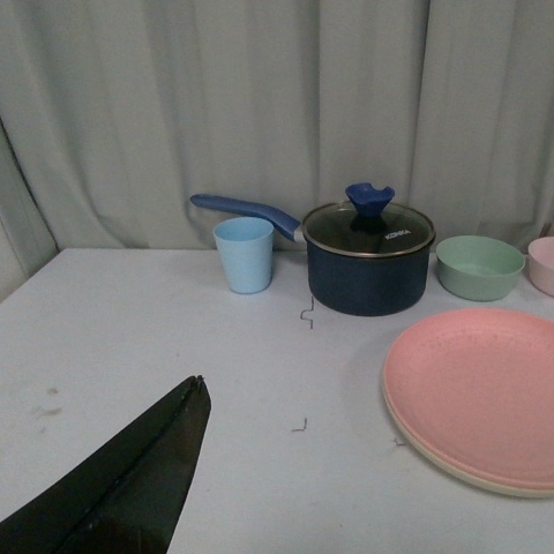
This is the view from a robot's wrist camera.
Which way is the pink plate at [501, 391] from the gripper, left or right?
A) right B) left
A

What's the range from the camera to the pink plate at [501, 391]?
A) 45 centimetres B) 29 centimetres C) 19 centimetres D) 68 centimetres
A

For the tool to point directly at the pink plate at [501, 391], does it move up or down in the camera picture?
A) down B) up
A

